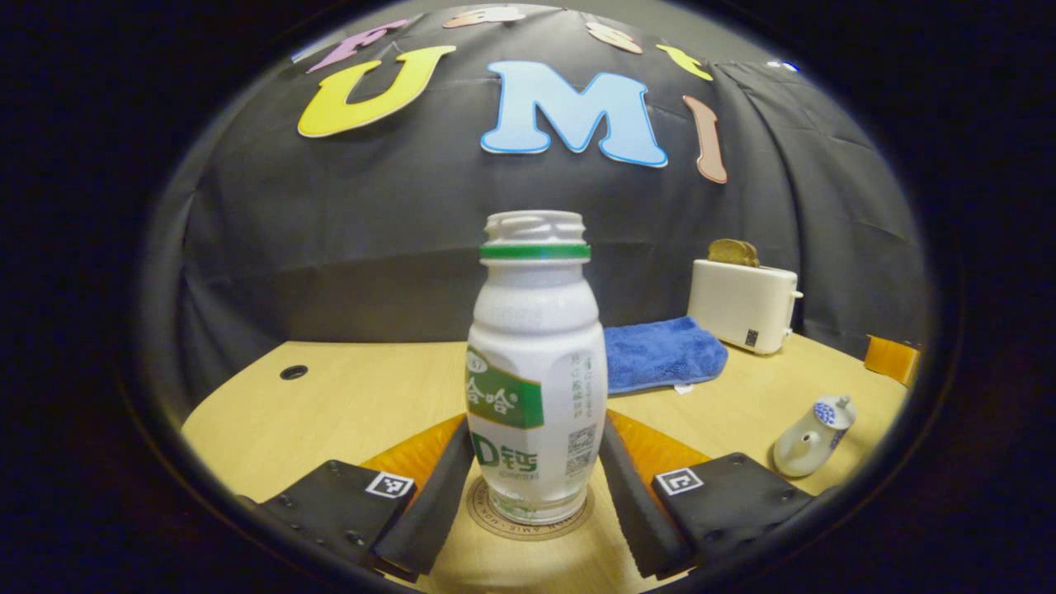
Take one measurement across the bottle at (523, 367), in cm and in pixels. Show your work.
Physical span ≈ 5.0 cm
Edge pixels: (467, 367), (606, 367)
Span in the image = 606 - 467 = 139 px
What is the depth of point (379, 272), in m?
0.385
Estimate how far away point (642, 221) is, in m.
0.468
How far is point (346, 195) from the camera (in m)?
0.327
